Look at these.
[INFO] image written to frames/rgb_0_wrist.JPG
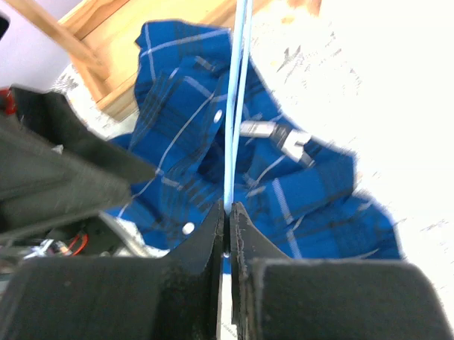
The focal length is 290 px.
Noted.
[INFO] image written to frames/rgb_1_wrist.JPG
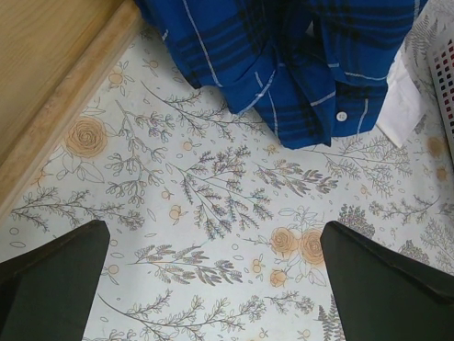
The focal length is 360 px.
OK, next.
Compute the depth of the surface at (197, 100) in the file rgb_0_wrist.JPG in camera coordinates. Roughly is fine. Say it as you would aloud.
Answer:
Thirty-eight centimetres
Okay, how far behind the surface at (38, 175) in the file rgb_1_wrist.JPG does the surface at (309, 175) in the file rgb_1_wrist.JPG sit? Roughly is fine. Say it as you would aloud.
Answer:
Eleven centimetres
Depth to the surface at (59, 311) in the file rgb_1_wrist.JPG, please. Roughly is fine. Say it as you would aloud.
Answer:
Eleven centimetres
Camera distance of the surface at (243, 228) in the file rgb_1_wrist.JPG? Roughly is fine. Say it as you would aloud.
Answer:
Thirty-six centimetres
